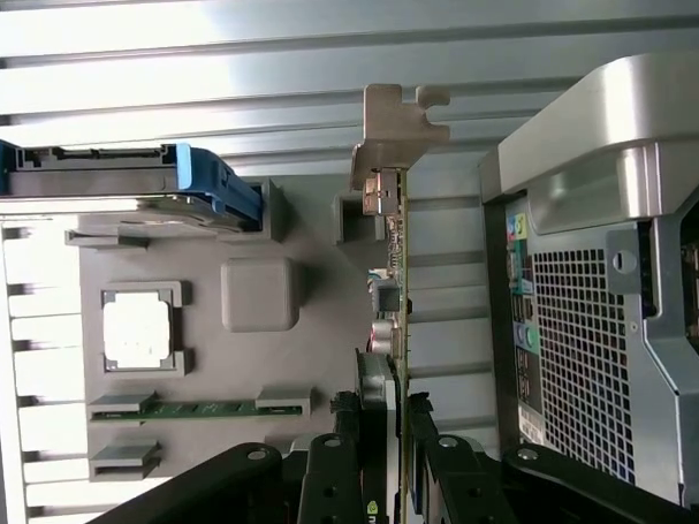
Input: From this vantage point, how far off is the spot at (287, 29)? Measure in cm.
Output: The depth is 32 cm.
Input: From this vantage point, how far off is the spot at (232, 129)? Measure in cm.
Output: The depth is 32 cm.
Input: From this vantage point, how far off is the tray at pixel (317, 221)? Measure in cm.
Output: The depth is 32 cm.
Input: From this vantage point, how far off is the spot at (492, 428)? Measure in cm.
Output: The depth is 32 cm.
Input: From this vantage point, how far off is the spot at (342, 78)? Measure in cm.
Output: The depth is 32 cm.
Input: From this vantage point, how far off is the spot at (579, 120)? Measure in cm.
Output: The depth is 18 cm.
